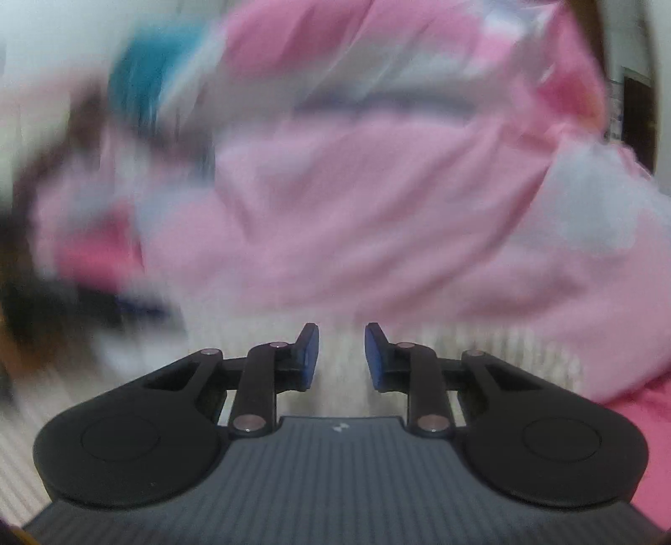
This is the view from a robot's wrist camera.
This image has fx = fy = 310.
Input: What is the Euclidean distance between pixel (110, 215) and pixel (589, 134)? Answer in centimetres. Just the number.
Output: 76.4
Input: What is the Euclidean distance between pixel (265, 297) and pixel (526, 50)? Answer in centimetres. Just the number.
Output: 43.3
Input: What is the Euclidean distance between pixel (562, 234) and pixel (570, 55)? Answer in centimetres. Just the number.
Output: 35.7
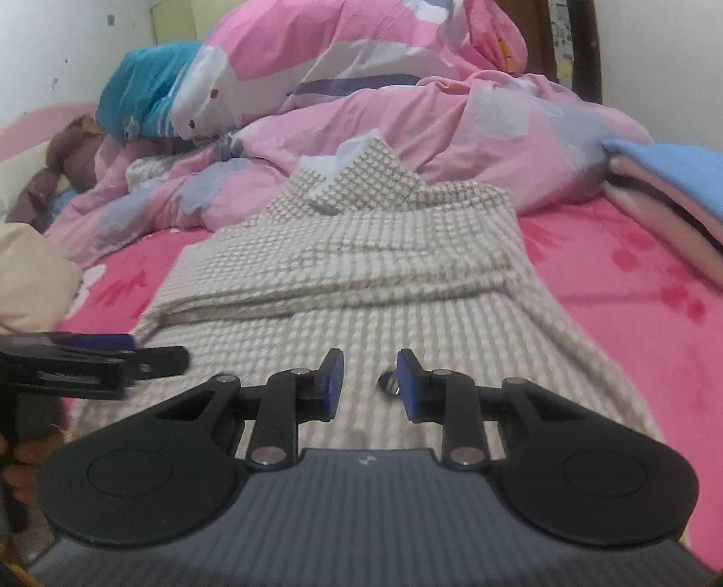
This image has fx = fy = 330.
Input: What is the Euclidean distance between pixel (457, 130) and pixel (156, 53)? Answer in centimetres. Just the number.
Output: 73.6
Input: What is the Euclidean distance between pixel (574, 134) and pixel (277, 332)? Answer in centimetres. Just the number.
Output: 50.9
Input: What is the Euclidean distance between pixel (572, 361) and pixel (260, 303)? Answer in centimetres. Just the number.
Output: 27.8
